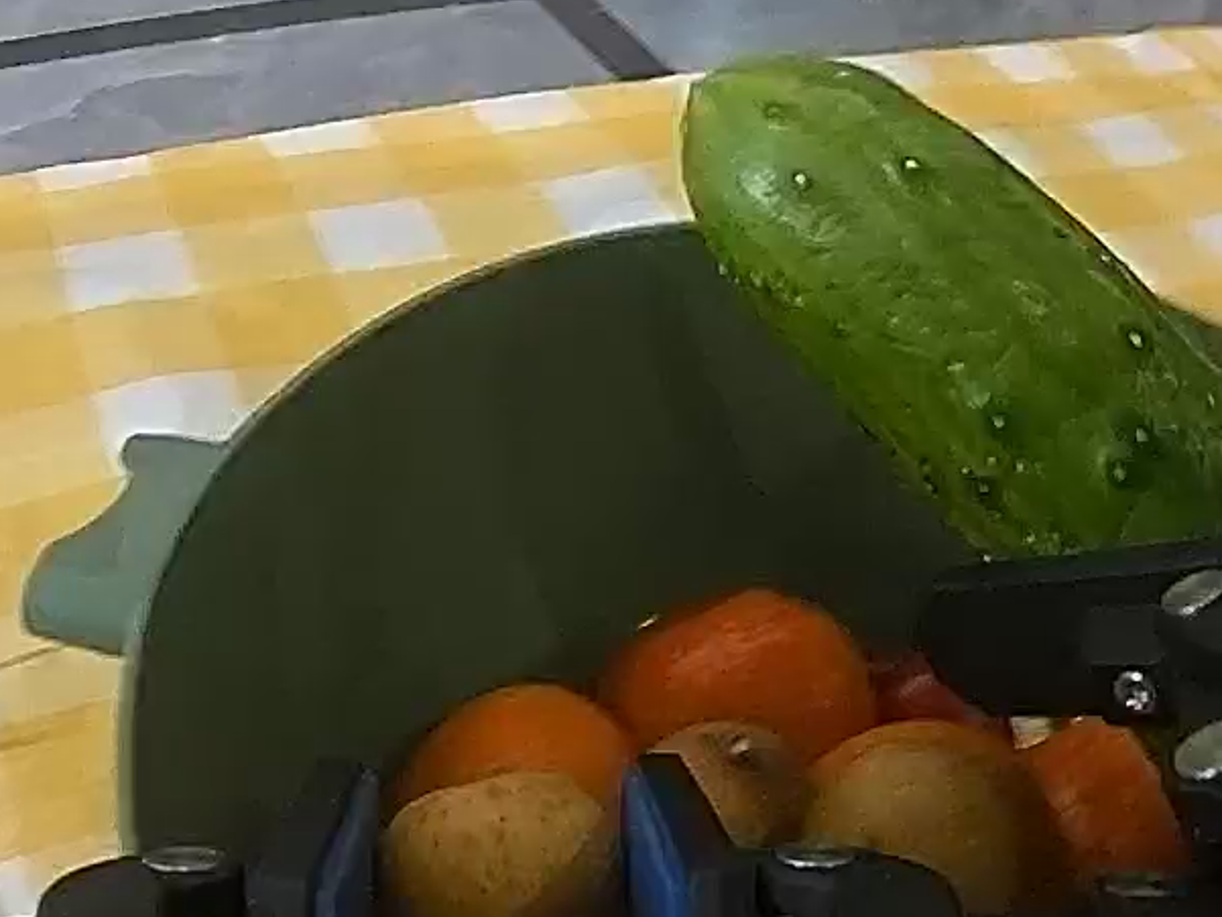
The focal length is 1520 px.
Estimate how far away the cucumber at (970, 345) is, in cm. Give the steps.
Physical size: about 3.4 cm
Opposite edges: (874, 434), (1093, 233)
Size in pixels = sqrt((1093 - 874)^2 + (434 - 233)^2) = 297 px
Distance from the camera = focal length * physical size / size in pixels = 1520 * 3.4 / 297 = 17.4 cm
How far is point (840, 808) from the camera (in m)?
0.17
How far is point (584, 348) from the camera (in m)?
0.23
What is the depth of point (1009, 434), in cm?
15.7
